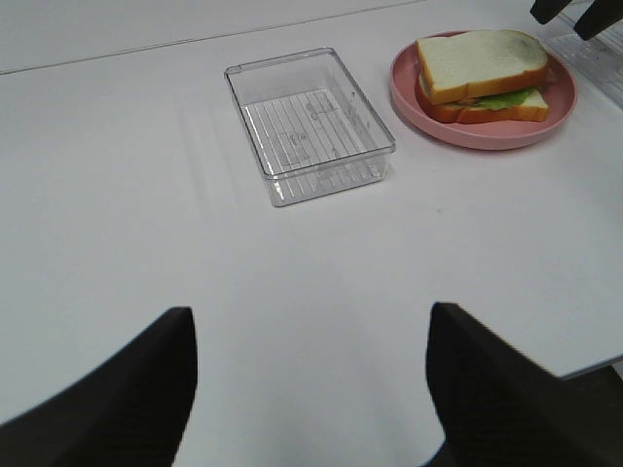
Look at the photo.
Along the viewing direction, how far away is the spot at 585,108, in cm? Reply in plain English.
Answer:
It's roughly 56.9 cm from the lens.
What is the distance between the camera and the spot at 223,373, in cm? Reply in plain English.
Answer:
About 36.7 cm from the camera.
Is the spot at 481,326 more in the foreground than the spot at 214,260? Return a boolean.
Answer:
True
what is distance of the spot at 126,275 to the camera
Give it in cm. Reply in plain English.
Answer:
Depth: 42.7 cm.
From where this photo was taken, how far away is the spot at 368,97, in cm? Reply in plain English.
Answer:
59.3 cm, roughly.
